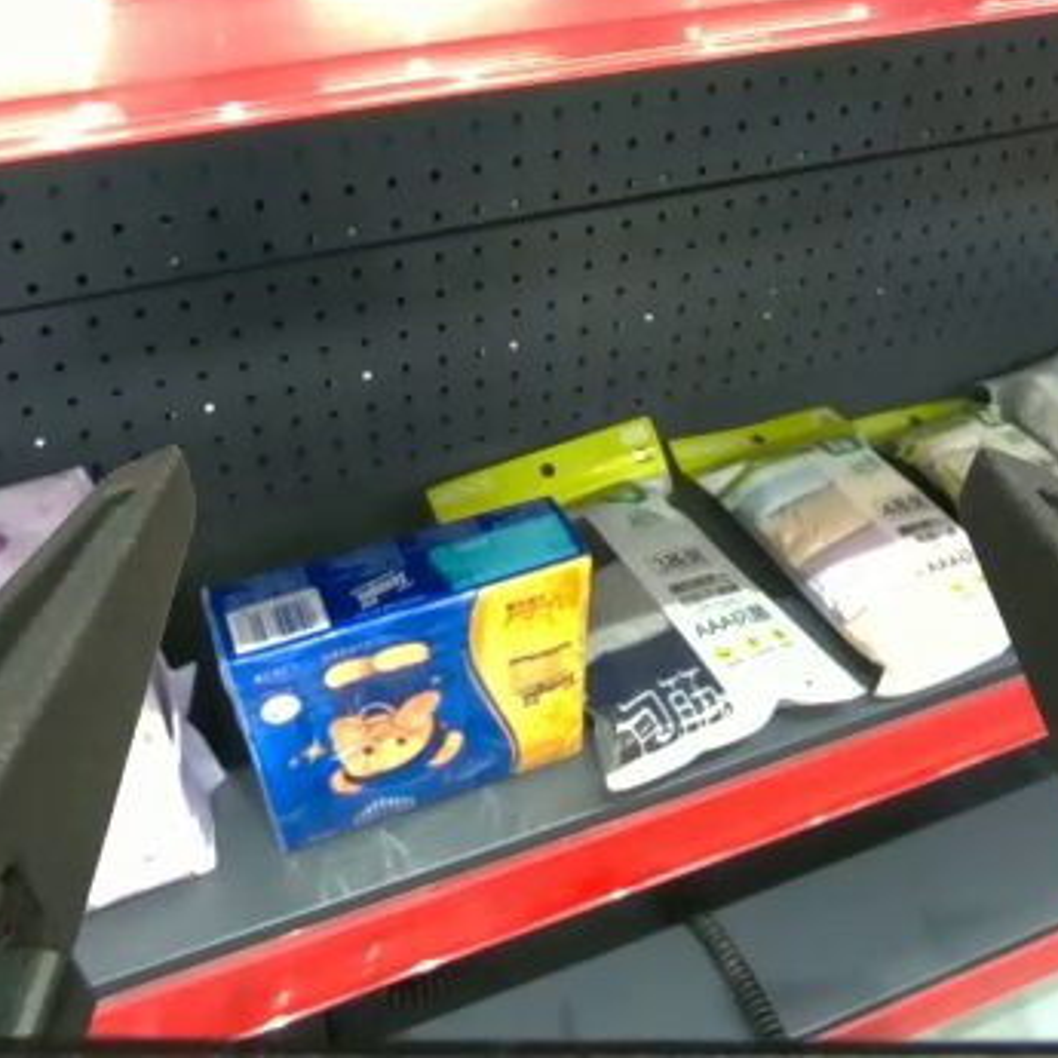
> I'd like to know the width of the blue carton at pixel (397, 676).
16 cm.
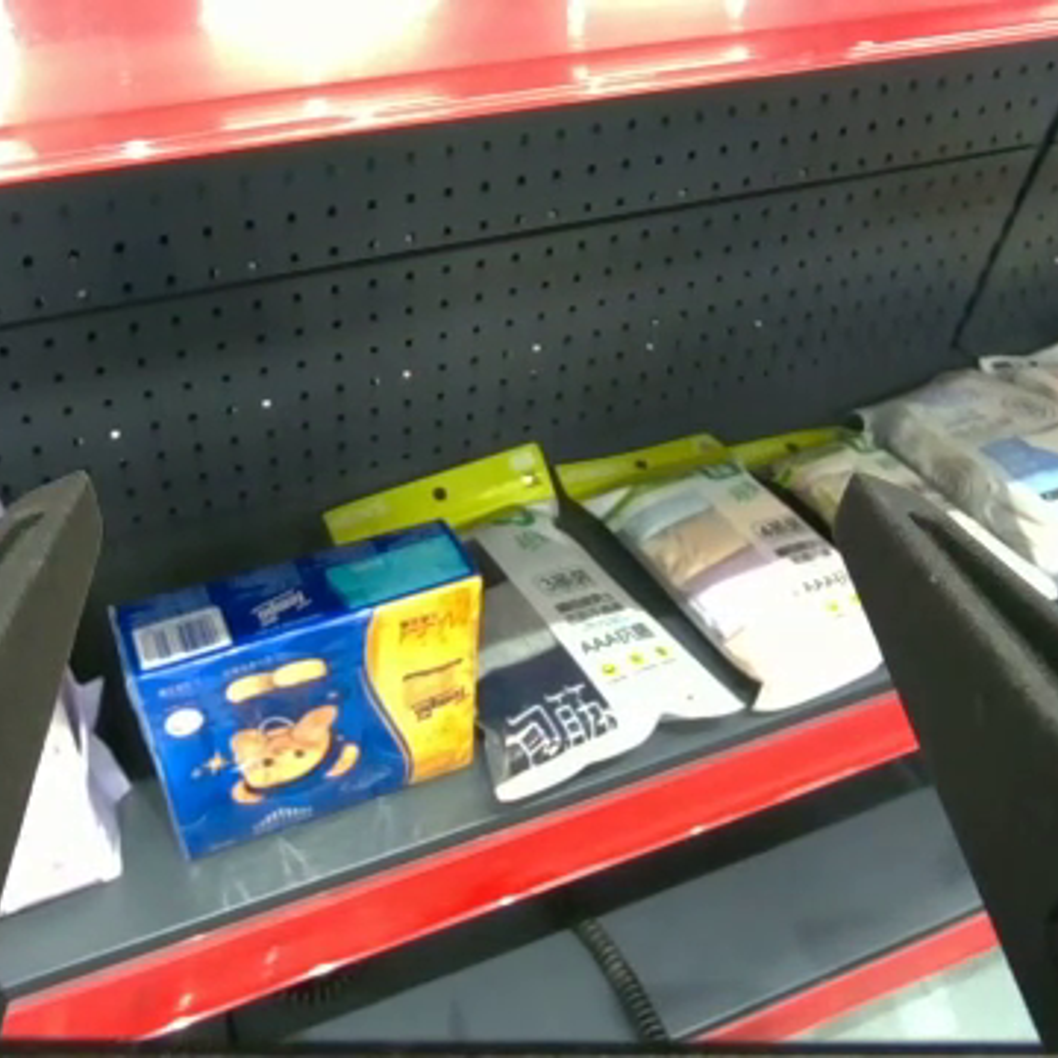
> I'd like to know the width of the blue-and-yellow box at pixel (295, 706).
16 cm.
